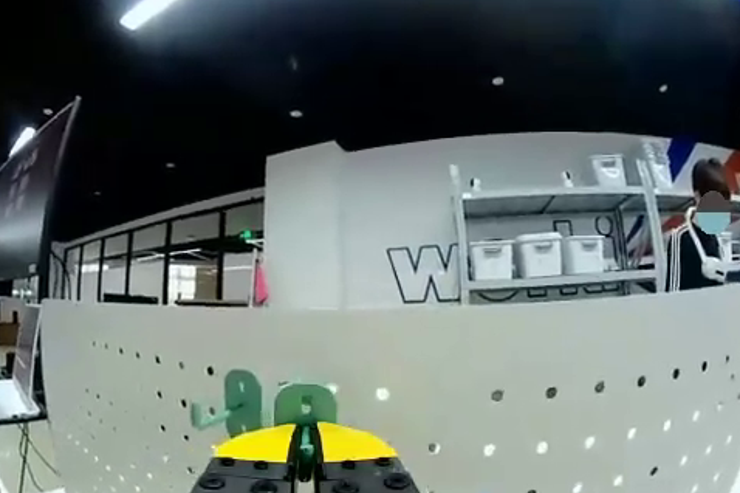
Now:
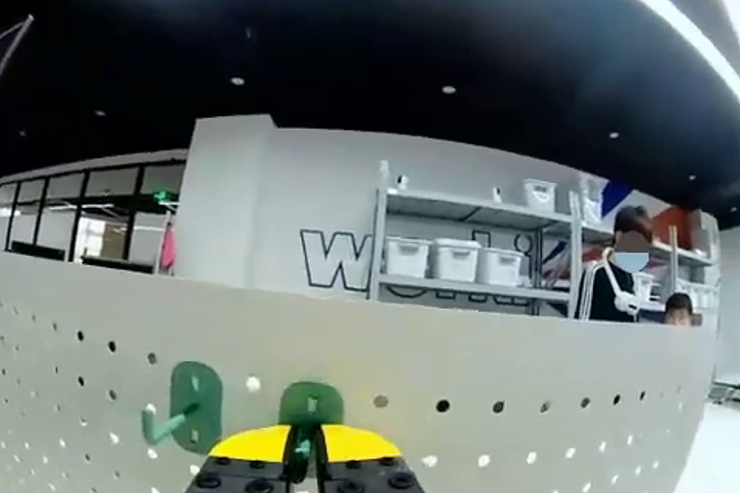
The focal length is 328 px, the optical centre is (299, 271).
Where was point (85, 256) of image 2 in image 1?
[179, 300]
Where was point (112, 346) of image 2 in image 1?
[181, 366]
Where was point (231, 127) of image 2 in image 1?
[301, 159]
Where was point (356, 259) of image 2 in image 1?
[445, 270]
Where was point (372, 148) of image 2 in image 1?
[441, 155]
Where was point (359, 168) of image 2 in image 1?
[432, 178]
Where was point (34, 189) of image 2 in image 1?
[119, 244]
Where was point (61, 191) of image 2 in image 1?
[146, 242]
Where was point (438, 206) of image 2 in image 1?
[515, 203]
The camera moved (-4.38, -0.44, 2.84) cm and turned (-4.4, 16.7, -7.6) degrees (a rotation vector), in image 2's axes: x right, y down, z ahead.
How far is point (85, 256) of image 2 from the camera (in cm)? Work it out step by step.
Match in image 1: (179, 300)
Lens distortion: too large to triangulate
Depth ≈ 350.4 cm
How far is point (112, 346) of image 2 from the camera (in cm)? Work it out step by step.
Match in image 1: (181, 366)
Lens distortion: too large to triangulate
Depth ≈ 14.1 cm
